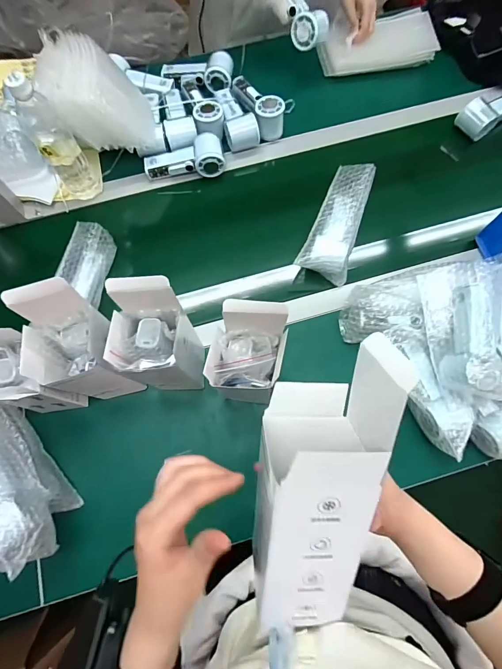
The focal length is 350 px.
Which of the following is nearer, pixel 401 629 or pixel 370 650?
pixel 370 650

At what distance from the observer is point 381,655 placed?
0.807 feet

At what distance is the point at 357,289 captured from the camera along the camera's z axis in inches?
21.31

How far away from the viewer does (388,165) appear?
1.537 m

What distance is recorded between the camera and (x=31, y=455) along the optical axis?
0.496 metres

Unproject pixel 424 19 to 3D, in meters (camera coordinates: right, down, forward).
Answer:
(0.367, -0.666, 0.740)

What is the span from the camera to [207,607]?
0.403 m

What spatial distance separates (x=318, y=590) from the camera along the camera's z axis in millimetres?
274

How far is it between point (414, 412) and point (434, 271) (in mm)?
219

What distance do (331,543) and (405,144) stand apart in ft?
5.373

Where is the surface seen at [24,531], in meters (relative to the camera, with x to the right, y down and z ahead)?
(-0.265, 0.230, 0.410)

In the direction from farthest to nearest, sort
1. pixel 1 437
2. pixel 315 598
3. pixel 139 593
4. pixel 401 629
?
pixel 1 437, pixel 401 629, pixel 315 598, pixel 139 593

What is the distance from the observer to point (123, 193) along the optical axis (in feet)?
2.332

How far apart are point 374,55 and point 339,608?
0.943 meters

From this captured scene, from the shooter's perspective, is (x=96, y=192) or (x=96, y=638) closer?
(x=96, y=638)

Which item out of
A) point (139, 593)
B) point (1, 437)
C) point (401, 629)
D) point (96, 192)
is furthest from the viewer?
point (96, 192)

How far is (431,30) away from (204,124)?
0.521 m

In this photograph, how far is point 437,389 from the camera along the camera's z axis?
0.523 m

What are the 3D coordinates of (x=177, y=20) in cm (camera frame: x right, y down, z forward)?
(-24.1, -102.9, 114.6)

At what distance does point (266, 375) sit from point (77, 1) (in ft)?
4.963

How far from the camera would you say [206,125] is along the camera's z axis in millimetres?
670

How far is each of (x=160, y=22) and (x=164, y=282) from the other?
1.278m

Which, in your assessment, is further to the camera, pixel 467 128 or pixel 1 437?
pixel 467 128
